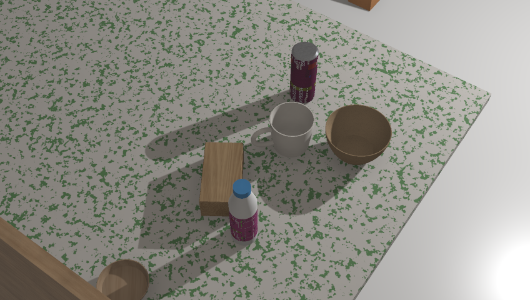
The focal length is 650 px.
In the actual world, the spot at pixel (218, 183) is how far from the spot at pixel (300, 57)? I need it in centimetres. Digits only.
29.4
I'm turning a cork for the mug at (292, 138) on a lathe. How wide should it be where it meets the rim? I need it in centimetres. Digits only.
8.2
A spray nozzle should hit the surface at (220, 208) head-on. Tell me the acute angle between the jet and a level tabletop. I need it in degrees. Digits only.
0
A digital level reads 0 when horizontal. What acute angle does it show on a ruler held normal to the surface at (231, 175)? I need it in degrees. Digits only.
90
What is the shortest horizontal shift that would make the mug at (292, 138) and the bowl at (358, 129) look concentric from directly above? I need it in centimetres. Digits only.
12.7
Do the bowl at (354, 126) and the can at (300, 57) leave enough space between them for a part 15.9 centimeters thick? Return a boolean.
false
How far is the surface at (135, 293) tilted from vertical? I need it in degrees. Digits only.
90
